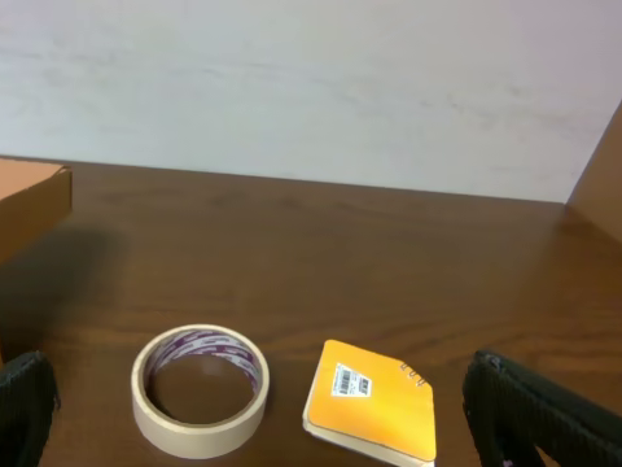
[request] If a bug swapped left and right in a detector, which object would it wrongly call the right one, the tape roll located at (201, 387) or the yellow notepad located at (372, 402)?
[a] the tape roll
[b] the yellow notepad
[reply] a
[request] A tray lid slides in from the camera's right side. Which is hidden first: the yellow notepad located at (372, 402) or the tape roll located at (201, 387)?
[a] the yellow notepad
[b] the tape roll
[reply] a
